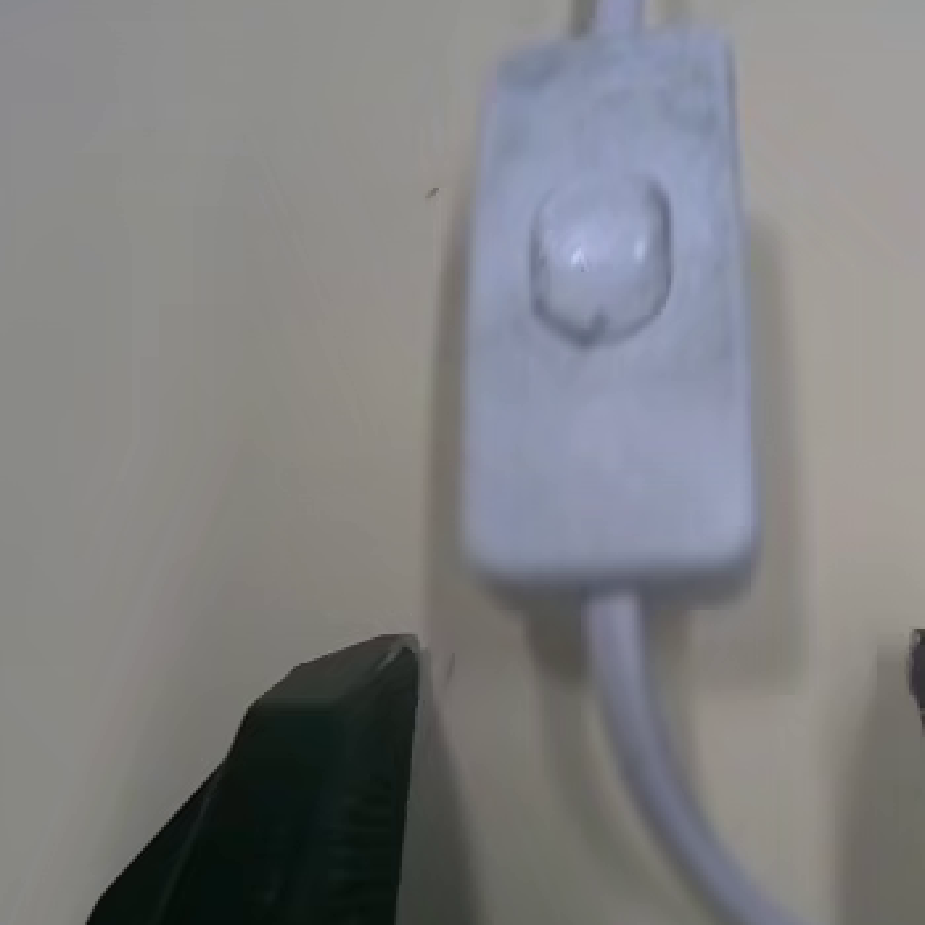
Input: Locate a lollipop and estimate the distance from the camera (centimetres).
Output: This photo doesn't show any lollipop.
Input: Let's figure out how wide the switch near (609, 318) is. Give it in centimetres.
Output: Around 1.3 centimetres across.
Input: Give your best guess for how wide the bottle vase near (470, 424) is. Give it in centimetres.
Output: No bottle vase in view, so I can't say.
